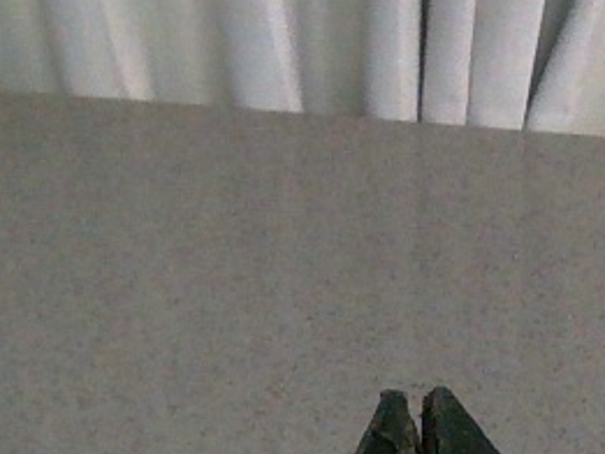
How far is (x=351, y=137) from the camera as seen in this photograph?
636 millimetres

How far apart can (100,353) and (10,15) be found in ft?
1.149

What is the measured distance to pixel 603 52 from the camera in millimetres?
579

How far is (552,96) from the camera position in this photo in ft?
1.964

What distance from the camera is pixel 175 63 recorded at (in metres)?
0.689

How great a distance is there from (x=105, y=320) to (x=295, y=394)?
4.55 inches

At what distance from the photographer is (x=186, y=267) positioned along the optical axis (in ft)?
1.699

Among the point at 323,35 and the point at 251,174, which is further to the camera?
the point at 323,35

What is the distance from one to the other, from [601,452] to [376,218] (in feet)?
0.678

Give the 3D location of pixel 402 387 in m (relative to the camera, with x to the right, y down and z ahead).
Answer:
(0.046, 0.075, 0.428)

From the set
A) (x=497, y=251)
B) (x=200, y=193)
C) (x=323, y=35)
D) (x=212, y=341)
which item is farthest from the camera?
(x=323, y=35)

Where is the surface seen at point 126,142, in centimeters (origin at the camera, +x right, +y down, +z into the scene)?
(-12.2, -5.9, 64.8)

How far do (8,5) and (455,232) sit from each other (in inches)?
15.36

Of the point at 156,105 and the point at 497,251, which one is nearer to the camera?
the point at 497,251

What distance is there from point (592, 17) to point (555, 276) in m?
0.172

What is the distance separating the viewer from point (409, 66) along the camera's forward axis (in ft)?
2.036

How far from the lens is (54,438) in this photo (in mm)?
415

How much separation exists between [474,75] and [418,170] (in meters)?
0.077

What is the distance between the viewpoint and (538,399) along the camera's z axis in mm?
417

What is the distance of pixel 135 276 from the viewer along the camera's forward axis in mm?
514

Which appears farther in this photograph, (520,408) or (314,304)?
(314,304)

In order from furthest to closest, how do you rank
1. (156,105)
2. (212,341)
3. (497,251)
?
(156,105) > (497,251) > (212,341)

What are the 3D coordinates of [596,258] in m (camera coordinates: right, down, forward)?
(0.163, 0.017, 0.503)
